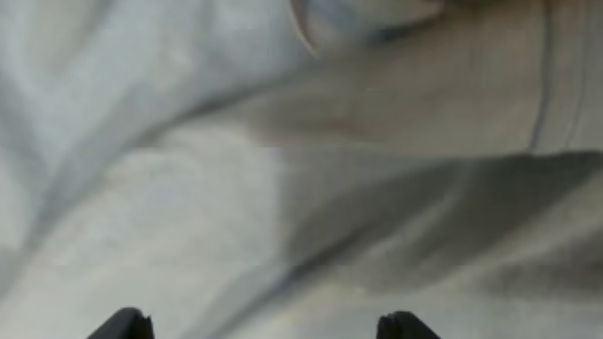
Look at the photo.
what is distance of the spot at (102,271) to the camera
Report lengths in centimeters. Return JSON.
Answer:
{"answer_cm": 19.4}
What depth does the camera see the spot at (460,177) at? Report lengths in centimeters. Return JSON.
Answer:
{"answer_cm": 15.5}
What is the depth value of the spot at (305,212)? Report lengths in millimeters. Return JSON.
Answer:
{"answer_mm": 170}
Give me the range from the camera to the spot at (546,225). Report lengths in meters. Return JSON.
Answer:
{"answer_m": 0.155}
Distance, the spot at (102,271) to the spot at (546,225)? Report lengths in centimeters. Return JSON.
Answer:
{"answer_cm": 13.3}
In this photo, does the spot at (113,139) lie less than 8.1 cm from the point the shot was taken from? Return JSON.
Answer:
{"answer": false}
